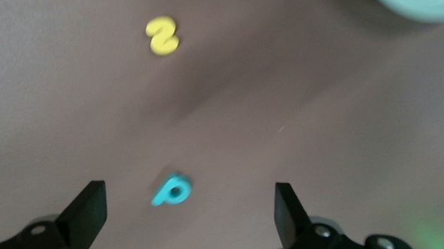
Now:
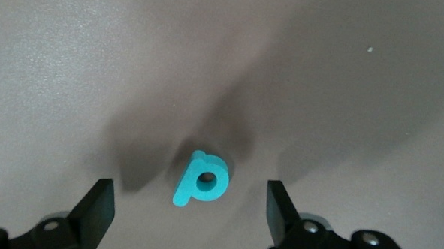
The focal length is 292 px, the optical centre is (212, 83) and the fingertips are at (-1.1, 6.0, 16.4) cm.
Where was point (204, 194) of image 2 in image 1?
[172, 199]
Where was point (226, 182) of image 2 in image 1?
[188, 192]
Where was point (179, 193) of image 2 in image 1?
[156, 198]
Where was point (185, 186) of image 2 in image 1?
[161, 193]
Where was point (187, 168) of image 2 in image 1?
[165, 183]
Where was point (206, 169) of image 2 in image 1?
[175, 185]
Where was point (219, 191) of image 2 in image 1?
[183, 197]
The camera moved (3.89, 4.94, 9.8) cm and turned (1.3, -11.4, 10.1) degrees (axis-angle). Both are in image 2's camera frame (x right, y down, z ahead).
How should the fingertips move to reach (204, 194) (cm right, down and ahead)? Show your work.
Same point in image 1: (172, 199)
Lens distortion: small
Without the rotation = (172, 199) rotated by (-1.3, 11.4, -10.1) degrees = (252, 207)
Disparity in x = 252 - 204 = 48 px
Pixels from centre = 252 - 212 = 40 px
Depth = (focal length × move right - pixels from centre × move ahead) / disparity = (292 × 3.89 - 40 × 9.8) / 48 = (1135.88 - 392) / 48 = 743.88 / 48 = 15.5 cm
Right of the camera = (x - centre x) × depth / focal length = (204 - 212) × 15.5 / 292 = -0.4 cm
Down from the camera = (y - centre y) × depth / focal length = (194 - 83) × 15.5 / 292 = 5.9 cm
From the fingertips = (right, down, depth) - fingertips = (-0.4, 5.9, 15.5) - (-1.1, 6.0, 16.4) = (0.7, -0.1, -0.9) cm
Would closing now pinch that exact spot? yes
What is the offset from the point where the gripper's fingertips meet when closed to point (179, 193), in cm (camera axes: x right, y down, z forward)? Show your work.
Same point in image 1: (156, 198)
Lens distortion: small
Without the rotation = (156, 198) rotated by (-1.3, 11.4, -10.1) degrees = (236, 207)
Disparity in x = 236 - 179 = 57 px
Pixels from centre = 236 - 212 = 24 px
Depth = (focal length × move right - pixels from centre × move ahead) / disparity = (292 × 3.89 - 24 × 9.8) / 57 = (1135.88 - 235.2) / 57 = 900.68 / 57 = 15.8 cm
Right of the camera = (x - centre x) × depth / focal length = (179 - 212) × 15.8 / 292 = -1.8 cm
Down from the camera = (y - centre y) × depth / focal length = (193 - 83) × 15.8 / 292 = 6.0 cm
From the fingertips = (right, down, depth) - fingertips = (-1.8, 6.0, 15.8) - (-1.1, 6.0, 16.4) = (-0.7, 0.0, -0.6) cm
Would closing now pinch that exact spot? yes
